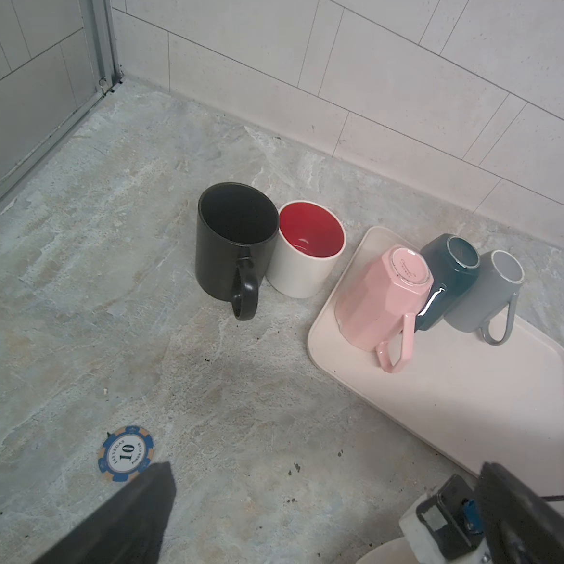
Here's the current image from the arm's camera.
Looking at the gripper, you'd find the black mug at (239, 216) off to the left in this shot.
The grey mug at (492, 294), when compared with the poker chip in the photo, sits on the right.
Since the pink tray at (482, 400) won't move, the red-lined mug at (313, 237) must go to the right in the image to meet it.
Against the grey mug at (492, 294), in depth from the camera, the poker chip is closer.
In this shot, the vertical image direction of the black mug at (239, 216) with respect to the pink tray at (482, 400) is up.
Vertical direction in the photo, the poker chip to the grey mug at (492, 294): up.
